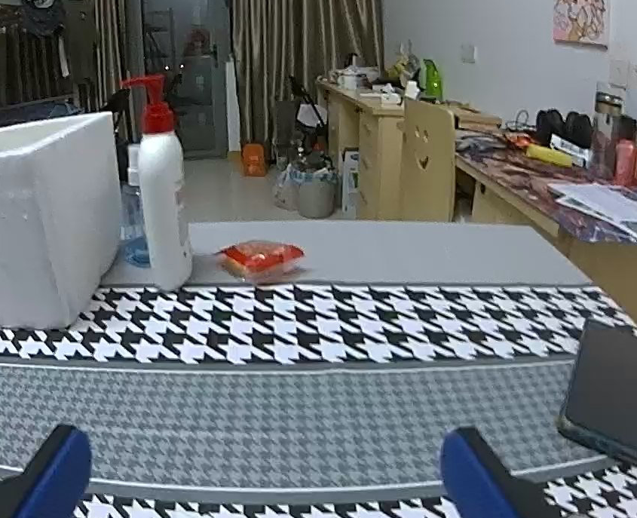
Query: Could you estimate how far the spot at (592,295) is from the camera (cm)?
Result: 45.2
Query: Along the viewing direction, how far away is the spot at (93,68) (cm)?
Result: 322.1
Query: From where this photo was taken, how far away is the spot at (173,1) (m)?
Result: 3.375
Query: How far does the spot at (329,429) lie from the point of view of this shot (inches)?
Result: 10.8
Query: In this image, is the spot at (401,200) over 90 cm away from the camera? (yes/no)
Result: Yes.
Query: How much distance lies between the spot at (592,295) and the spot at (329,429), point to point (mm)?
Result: 357
